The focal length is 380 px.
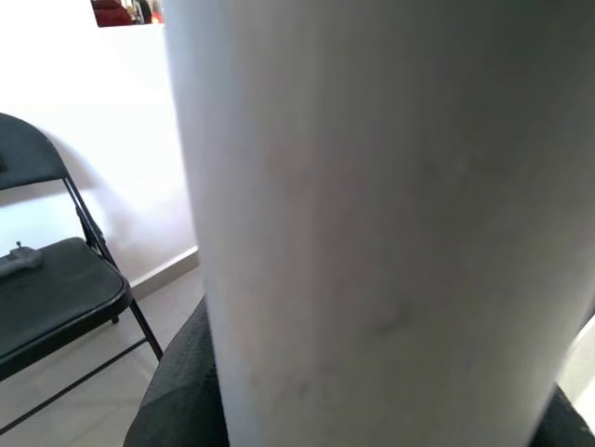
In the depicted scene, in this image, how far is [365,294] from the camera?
0.174 feet

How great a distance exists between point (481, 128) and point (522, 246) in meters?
0.02

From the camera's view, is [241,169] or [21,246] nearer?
[241,169]

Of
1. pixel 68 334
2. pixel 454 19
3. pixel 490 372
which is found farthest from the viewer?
pixel 68 334

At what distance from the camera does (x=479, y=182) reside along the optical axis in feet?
0.15

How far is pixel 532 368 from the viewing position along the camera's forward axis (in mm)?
62

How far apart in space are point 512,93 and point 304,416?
0.06 m

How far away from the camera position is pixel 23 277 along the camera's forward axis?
796 millimetres

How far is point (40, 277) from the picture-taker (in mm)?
797

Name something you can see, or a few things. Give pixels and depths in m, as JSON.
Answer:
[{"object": "black folding chair", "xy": [56, 278], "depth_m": 0.798}]

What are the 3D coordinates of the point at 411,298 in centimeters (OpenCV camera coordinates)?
(1.6, 1.1, 5.3)

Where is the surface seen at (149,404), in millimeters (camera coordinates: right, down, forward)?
(-27, 33, 67)

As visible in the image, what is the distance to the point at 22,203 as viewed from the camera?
0.88 metres

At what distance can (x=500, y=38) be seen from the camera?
0.04 m

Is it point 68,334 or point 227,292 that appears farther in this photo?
point 68,334

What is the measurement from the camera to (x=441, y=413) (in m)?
0.06

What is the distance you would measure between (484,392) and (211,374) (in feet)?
0.16
